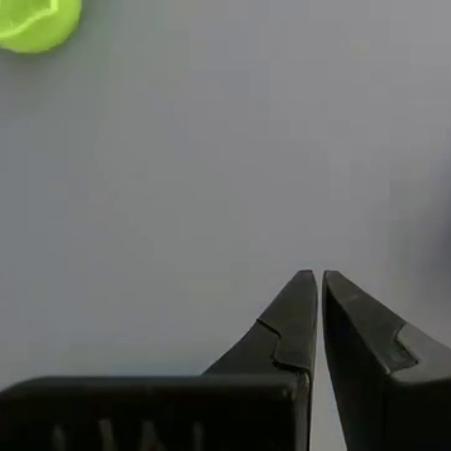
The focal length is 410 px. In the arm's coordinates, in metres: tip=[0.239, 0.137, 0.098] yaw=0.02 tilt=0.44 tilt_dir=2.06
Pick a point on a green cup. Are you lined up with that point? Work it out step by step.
Green cup: at (26, 25)
Where the gripper would land: (349, 269)
Gap right in the image: about -0.160 m
Gap up in the image: about 0.122 m
Image right, in the arm's axes = (cos(yaw), sin(yaw)) = (cos(0.02), sin(0.02)) = (1.000, 0.020)
Image up, in the arm's axes = (-sin(yaw), cos(yaw)) = (-0.020, 1.000)
Move = gap right * image right + gap up * image up = -0.160 * (1.000, 0.020) + 0.122 * (-0.020, 1.000) = (-0.162, 0.119) m
Target = tip + move = (0.239, 0.137) + (-0.162, 0.119) = (0.077, 0.256) m
Length of the move = sqrt((-0.162)^2 + 0.119^2) = 0.201 m
Lined up (within 0.02 m)? 0.201 >= 0.02, so no
